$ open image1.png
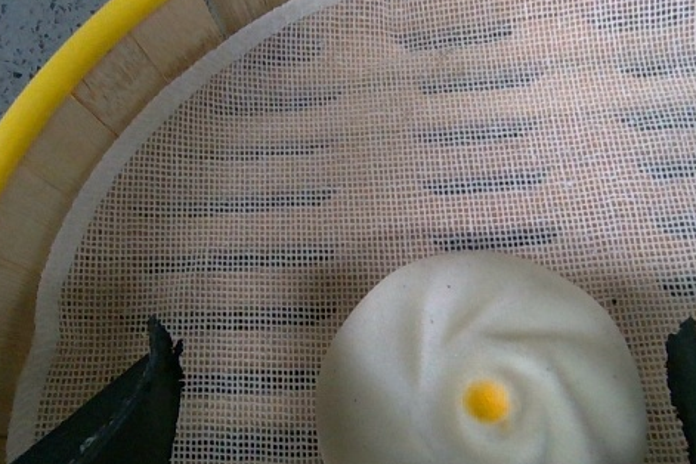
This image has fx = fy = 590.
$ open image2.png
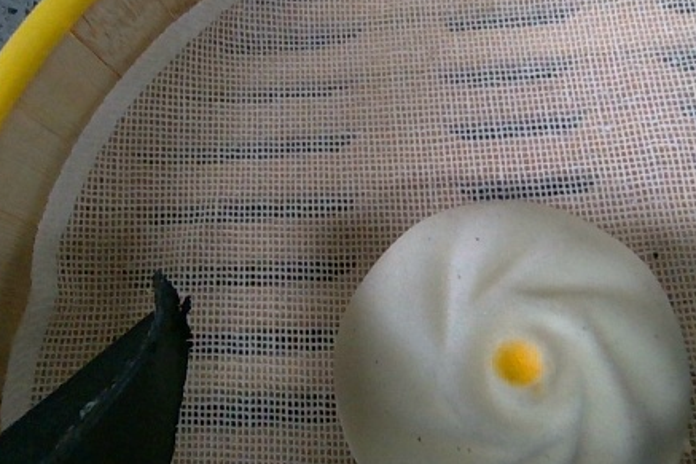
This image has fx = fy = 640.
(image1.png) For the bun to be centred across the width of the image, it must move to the left.
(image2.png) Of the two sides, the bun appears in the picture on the right.
